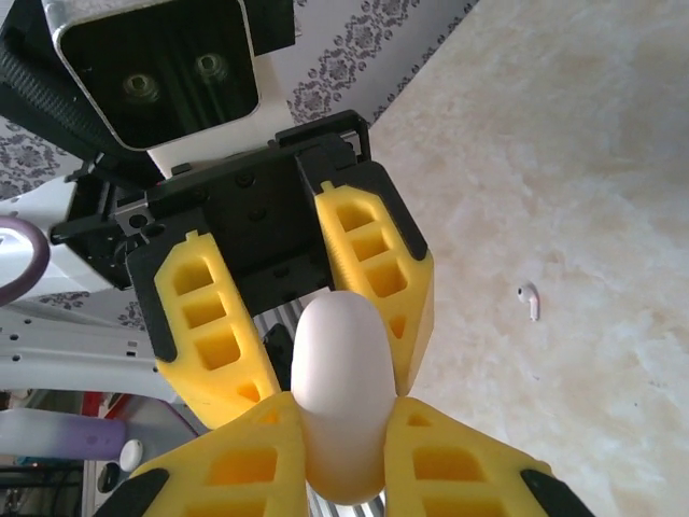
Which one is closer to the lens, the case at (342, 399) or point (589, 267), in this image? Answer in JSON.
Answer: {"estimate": "case at (342, 399)"}
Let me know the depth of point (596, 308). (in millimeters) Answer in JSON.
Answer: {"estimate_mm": 350}
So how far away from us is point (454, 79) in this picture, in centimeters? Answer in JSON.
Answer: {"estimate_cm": 57.1}
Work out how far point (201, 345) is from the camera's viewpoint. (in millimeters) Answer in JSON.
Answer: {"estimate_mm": 115}
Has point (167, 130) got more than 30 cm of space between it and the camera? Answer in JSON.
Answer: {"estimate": false}
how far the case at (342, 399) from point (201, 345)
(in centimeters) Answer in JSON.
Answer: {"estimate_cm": 5.2}
